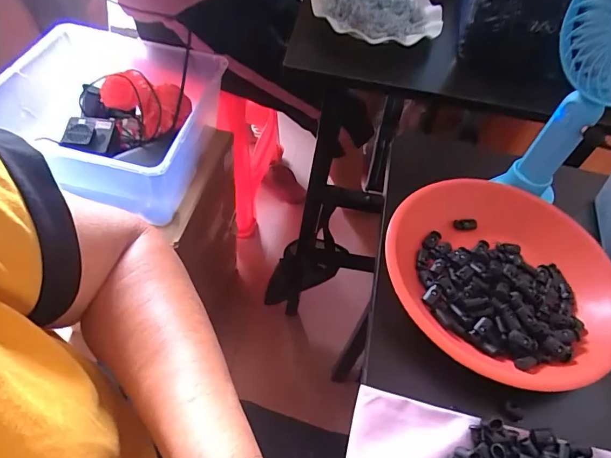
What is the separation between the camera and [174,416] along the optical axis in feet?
0.747

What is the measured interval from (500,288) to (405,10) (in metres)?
0.451

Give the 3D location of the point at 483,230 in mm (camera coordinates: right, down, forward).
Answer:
(168, 3, 394)

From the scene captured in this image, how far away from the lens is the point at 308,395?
1.036 m

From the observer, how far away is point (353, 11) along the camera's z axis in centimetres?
58.7

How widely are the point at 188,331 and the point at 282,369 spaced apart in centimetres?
85.5

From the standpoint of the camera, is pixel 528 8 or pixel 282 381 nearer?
pixel 528 8

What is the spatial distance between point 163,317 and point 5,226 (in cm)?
10.4

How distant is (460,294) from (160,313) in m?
0.230

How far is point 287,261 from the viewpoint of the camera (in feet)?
3.078

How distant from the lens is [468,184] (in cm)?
39.7

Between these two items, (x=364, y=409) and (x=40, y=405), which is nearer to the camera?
(x=40, y=405)

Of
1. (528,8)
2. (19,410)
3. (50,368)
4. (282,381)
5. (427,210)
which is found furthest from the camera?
(282,381)

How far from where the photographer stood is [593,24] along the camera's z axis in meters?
0.324

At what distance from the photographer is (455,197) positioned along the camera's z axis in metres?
0.393

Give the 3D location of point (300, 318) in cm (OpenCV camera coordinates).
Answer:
(-1.2, 24.1, 110.8)

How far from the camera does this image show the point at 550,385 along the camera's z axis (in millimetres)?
286

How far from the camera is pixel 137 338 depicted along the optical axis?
26.8 centimetres

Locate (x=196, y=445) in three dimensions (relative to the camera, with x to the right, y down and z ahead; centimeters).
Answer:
(-5.7, 11.3, 21.2)

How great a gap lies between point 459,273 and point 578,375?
0.355 ft

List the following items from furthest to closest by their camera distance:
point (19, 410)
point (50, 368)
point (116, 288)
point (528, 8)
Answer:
point (528, 8), point (116, 288), point (50, 368), point (19, 410)

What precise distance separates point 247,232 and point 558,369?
3.426ft

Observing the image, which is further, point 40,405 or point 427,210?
point 427,210
